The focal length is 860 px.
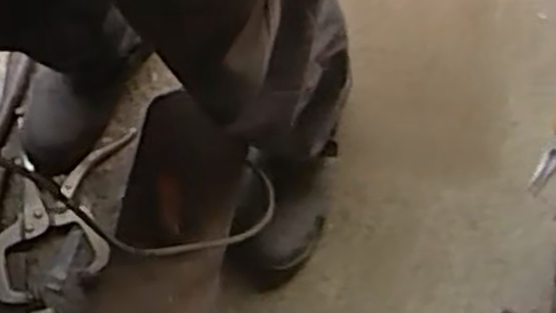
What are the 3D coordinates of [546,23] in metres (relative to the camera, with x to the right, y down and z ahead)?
(0.396, -0.198, 1.296)

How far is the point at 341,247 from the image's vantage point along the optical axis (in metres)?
1.20

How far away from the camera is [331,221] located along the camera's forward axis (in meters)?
1.25

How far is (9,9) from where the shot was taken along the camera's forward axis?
803 mm

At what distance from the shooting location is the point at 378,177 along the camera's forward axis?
4.246ft

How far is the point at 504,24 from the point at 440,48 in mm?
101

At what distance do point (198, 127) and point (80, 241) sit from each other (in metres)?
0.32

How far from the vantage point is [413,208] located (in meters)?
1.27

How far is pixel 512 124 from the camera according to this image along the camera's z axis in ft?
4.22

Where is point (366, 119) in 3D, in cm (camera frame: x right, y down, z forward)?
(13.3, -5.7, 132.1)

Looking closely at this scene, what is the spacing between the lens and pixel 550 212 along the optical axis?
127.9 cm

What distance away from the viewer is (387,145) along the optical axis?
4.289 ft

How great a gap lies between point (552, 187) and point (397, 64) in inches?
11.25

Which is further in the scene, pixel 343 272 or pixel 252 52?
pixel 343 272

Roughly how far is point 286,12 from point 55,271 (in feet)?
2.05

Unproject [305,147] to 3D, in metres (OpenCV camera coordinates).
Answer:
(0.031, -0.012, 1.023)

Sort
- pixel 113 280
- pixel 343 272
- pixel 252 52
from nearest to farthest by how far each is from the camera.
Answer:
pixel 252 52
pixel 113 280
pixel 343 272

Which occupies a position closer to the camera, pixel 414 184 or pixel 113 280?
pixel 113 280

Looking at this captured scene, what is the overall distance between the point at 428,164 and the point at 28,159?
0.58 m

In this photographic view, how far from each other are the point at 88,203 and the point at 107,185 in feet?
0.12

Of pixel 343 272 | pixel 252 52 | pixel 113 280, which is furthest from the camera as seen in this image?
pixel 343 272

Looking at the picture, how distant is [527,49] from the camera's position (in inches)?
51.16
